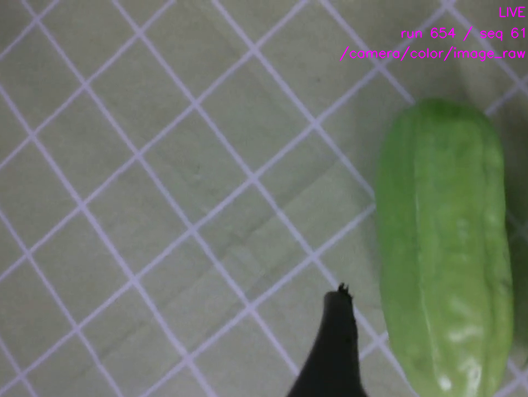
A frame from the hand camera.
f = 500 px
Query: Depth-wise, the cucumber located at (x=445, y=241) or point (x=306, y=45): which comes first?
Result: the cucumber located at (x=445, y=241)
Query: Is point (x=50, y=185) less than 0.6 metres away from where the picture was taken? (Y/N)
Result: Y
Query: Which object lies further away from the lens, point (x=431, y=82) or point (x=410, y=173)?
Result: point (x=431, y=82)
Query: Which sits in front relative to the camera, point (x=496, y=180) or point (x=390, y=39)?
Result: point (x=496, y=180)
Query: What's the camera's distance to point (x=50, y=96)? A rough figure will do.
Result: 0.27 metres
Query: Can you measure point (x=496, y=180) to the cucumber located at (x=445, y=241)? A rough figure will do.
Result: 0.03 metres
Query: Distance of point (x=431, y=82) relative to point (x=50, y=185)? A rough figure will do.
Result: 0.20 metres
